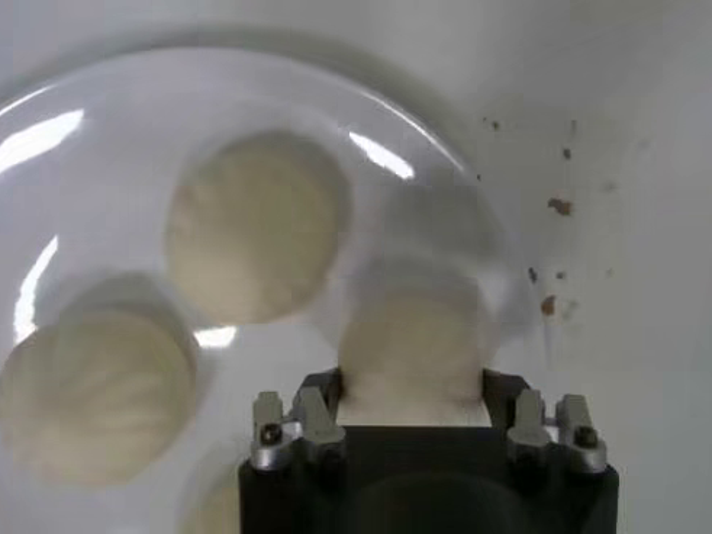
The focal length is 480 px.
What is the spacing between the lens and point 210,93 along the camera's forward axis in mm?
243

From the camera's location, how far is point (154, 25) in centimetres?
25.6

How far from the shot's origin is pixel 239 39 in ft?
0.853

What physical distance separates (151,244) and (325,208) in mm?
94

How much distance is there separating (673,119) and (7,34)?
0.378 meters

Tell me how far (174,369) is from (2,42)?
185mm

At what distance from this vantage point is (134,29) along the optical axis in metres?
0.255

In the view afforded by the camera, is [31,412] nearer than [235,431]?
Yes

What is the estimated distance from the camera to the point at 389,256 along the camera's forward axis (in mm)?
268

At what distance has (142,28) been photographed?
256 millimetres

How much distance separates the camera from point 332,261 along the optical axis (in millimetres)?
262

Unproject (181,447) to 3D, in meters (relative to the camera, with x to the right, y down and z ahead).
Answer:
(-0.097, 0.101, 0.271)

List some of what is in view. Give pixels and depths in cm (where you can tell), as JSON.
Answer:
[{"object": "bun", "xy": [411, 347]}, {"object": "plate", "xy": [6, 140], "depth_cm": 23.8}]

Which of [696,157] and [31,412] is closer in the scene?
[31,412]

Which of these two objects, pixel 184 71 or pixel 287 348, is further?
pixel 287 348

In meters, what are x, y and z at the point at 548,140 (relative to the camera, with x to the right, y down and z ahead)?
(0.117, -0.077, 0.279)

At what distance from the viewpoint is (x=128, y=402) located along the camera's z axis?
242 millimetres

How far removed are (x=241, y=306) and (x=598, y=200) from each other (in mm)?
221
